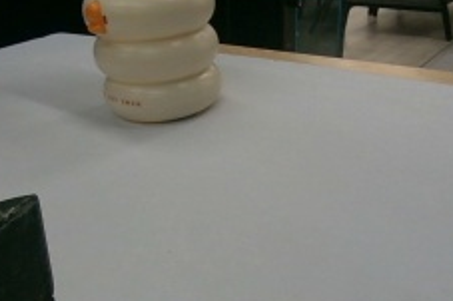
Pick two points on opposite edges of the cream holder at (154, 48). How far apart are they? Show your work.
Real size ≈ 9.6 cm
Edges: (96, 59), (216, 42)
Apparent size = √((216 − 96)² + (59 − 42)²) = 121 px
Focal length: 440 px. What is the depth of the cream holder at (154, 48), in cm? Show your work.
Distance from the camera = focal length × real size / apparent size = 440 × 9.6 / 121 = 34.9 cm
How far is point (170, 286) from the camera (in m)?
0.20
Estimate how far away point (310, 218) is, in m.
0.24
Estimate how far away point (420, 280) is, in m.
0.20
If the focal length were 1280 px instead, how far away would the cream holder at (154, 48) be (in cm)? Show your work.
Distance from the camera = focal length × real size / apparent size = 1280 × 9.6 / 121 = 101.6 cm
